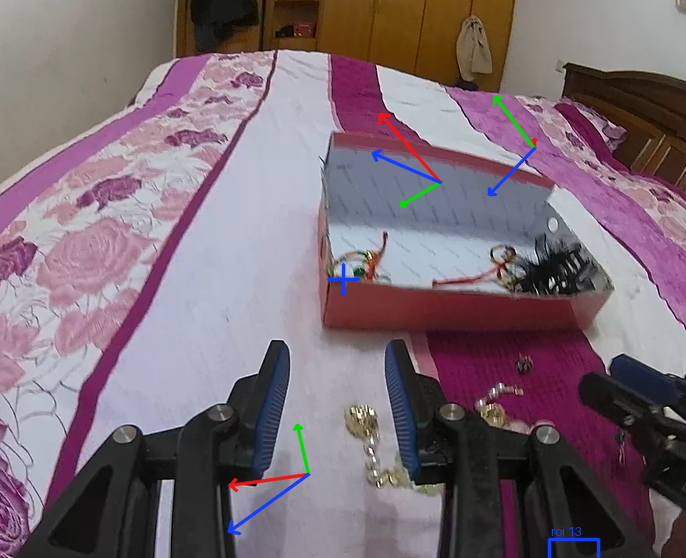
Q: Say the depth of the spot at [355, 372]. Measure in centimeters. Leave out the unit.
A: 19.2
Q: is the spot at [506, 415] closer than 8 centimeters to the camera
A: no
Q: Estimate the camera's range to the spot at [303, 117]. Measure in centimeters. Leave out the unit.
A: 64.8
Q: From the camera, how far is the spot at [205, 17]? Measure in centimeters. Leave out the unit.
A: 194.6
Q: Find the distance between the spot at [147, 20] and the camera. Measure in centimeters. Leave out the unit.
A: 158.8
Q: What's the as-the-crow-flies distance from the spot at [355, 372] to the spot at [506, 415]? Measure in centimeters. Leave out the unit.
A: 10.2
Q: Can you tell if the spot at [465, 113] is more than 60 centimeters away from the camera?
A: yes
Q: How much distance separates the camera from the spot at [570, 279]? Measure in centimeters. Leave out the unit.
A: 22.4
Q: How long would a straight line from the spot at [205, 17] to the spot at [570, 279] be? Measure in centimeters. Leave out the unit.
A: 315.2
